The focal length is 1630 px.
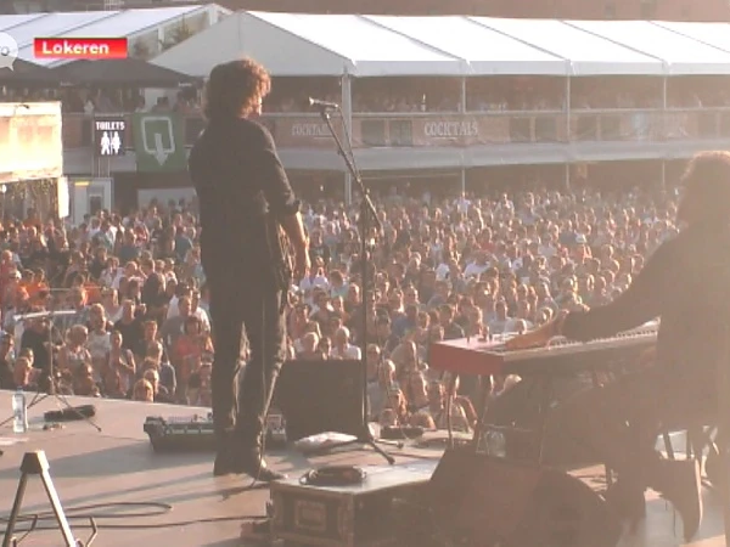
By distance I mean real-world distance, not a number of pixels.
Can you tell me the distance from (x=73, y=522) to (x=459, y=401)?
4.37 m

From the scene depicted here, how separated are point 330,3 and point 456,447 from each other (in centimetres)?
4765

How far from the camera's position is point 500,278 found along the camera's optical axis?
636 inches

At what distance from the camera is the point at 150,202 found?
27638 mm

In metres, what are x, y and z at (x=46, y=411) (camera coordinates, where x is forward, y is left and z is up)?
(8.99, 1.75, -0.76)

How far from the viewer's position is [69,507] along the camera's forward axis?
661 centimetres

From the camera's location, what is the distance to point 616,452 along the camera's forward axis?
19.1 feet

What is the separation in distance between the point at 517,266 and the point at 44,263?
5.43 meters

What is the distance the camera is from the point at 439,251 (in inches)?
773

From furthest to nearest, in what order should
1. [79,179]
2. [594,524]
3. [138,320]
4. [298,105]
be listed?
1. [298,105]
2. [79,179]
3. [138,320]
4. [594,524]

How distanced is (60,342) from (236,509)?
6.99m

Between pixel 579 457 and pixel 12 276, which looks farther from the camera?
pixel 12 276

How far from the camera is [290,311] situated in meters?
14.0

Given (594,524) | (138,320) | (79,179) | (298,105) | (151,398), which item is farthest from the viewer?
(298,105)

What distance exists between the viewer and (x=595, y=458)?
6000mm

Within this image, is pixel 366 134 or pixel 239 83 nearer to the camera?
pixel 239 83

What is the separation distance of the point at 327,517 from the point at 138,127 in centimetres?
2453

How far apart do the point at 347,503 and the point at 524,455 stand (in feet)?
2.27

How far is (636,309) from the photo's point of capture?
19.0ft

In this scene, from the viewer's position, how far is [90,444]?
26.4 ft

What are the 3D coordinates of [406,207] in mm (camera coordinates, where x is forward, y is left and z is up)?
(25695, -663, 1047)

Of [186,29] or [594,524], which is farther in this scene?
[186,29]

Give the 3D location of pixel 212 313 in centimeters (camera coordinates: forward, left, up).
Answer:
(685, 64, -17)
